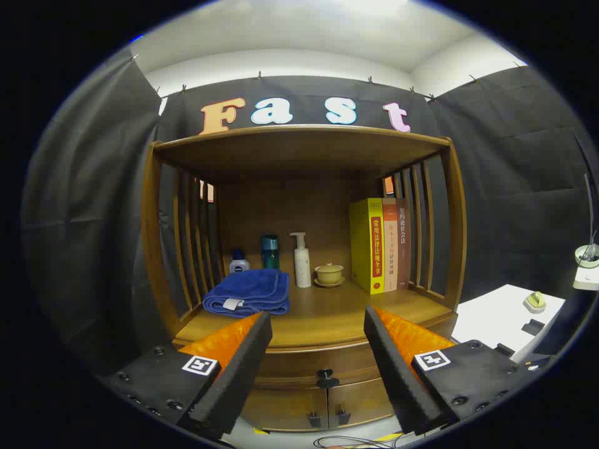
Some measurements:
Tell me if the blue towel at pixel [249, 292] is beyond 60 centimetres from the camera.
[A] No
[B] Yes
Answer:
[A] No
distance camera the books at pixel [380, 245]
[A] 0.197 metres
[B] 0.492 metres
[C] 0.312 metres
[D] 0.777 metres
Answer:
[B] 0.492 metres
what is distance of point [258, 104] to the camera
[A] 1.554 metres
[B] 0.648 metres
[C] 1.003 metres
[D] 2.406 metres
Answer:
[C] 1.003 metres
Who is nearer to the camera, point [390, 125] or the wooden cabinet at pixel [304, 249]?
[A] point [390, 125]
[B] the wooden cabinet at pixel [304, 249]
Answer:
[B] the wooden cabinet at pixel [304, 249]
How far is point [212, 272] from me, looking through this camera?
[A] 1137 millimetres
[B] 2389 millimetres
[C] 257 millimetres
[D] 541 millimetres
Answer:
[D] 541 millimetres
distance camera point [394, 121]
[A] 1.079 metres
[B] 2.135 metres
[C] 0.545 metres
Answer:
[A] 1.079 metres
